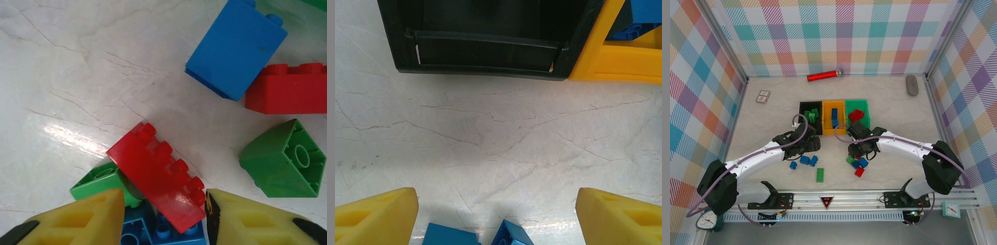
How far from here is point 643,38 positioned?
194 millimetres

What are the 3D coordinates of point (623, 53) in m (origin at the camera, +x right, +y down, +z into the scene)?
(0.090, -0.049, 0.140)

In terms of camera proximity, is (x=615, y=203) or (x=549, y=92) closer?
(x=615, y=203)

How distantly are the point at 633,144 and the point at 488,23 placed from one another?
176mm

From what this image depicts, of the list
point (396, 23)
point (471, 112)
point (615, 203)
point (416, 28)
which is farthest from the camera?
point (471, 112)

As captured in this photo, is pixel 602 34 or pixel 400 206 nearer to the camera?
pixel 400 206

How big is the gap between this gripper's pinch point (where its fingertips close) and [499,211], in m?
0.08

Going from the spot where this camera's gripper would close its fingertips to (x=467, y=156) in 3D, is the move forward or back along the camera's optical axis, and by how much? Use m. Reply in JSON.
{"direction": "forward", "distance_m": 0.070}

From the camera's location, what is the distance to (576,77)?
14.7 cm

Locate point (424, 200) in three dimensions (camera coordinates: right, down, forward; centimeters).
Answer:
(-5.5, 6.0, 15.5)

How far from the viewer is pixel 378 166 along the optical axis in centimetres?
15.0

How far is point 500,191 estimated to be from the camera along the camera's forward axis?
6.54 inches

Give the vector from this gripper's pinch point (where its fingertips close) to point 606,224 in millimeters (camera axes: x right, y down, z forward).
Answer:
(38, 0, -23)

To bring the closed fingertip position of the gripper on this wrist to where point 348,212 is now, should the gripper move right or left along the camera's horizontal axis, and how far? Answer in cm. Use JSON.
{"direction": "left", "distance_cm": 5.2}

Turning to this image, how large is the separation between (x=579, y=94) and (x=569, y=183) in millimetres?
82

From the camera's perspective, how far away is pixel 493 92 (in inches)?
6.65

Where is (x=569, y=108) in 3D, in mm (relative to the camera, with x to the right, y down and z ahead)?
(67, -13, 181)

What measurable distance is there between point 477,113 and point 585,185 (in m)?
0.12

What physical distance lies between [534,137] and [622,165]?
0.09 metres

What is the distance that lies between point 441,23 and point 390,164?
118mm

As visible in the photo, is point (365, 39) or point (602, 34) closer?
point (602, 34)

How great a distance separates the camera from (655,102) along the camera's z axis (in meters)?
0.20

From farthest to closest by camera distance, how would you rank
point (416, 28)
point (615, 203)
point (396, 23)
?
1. point (416, 28)
2. point (396, 23)
3. point (615, 203)

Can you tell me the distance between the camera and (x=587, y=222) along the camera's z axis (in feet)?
0.27

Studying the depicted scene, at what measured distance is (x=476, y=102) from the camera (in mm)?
166

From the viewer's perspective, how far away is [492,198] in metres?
0.17

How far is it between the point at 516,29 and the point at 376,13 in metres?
0.11
